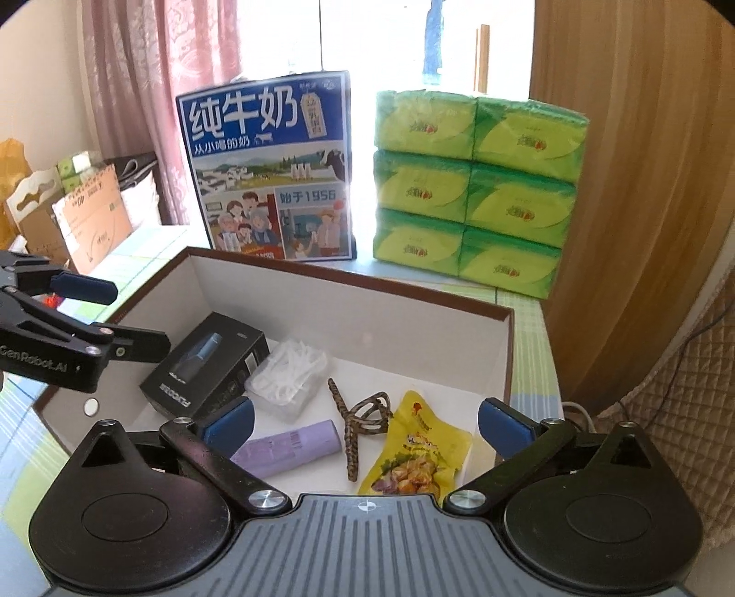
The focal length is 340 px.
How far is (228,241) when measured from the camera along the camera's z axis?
0.489m

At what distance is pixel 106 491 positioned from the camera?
0.154 feet

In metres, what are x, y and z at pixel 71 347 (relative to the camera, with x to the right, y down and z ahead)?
(-0.124, 0.013, 0.104)

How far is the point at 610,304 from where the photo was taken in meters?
0.568

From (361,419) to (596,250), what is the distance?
503 mm

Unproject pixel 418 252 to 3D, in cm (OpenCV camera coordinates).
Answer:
(7.4, -9.2, 48.0)

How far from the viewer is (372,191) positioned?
47.0 centimetres

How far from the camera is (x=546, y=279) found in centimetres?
41.4

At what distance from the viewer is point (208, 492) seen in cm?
5.5

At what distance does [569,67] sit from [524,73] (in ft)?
0.232

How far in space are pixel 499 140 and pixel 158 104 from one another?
1536mm

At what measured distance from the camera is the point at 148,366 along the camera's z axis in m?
0.320

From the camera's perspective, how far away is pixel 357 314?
323 millimetres

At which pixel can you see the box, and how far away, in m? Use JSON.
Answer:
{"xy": [349, 280], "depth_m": 0.302}

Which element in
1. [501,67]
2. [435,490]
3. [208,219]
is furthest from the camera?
[501,67]

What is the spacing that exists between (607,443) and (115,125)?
2153mm

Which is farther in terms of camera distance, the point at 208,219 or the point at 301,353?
the point at 208,219

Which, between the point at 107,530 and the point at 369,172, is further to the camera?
the point at 369,172
